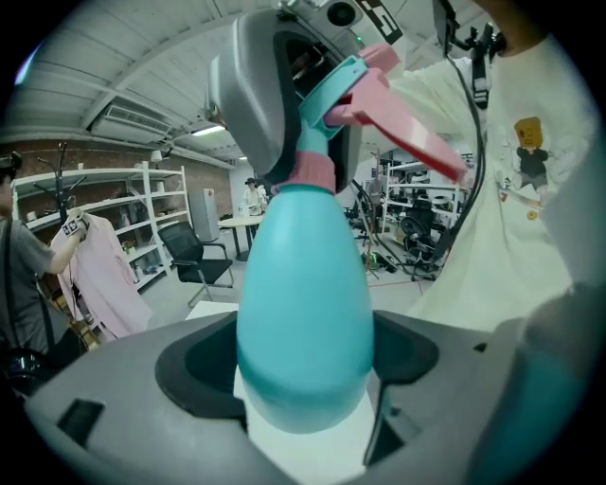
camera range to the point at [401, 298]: 151.4 cm.
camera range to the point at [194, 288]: 187.2 cm.
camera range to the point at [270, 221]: 6.2 cm.
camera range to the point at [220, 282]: 209.7 cm.
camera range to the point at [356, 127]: 6.9 cm.
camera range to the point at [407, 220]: 197.8 cm.
